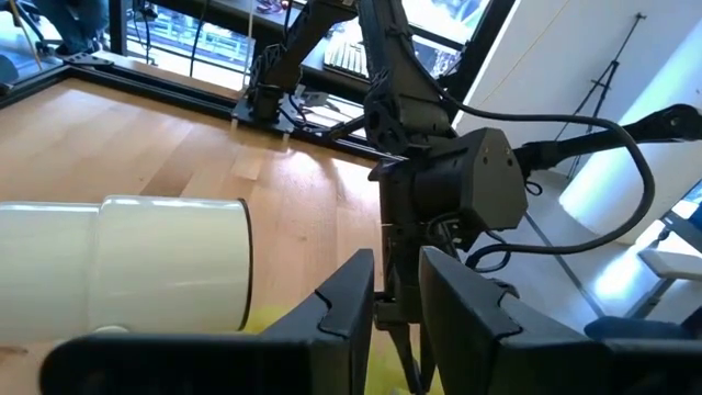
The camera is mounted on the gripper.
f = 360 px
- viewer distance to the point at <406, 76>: 14 in
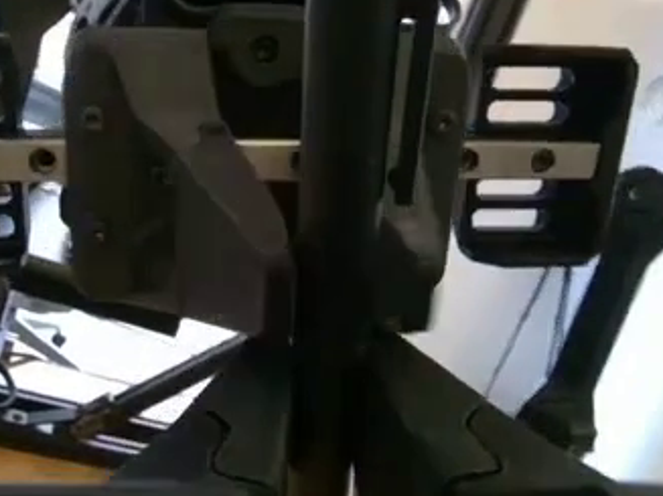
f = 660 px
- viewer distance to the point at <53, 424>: 22 in
